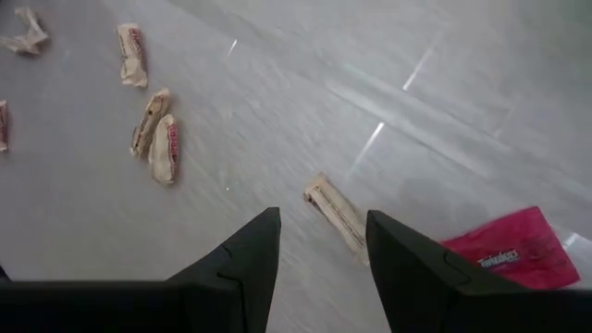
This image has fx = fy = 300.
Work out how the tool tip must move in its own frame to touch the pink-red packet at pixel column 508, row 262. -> right 13.8 cm; down 8.0 cm; forward 7.7 cm
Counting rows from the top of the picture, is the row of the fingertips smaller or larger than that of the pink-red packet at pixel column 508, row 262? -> smaller
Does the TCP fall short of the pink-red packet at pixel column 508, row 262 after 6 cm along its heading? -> yes
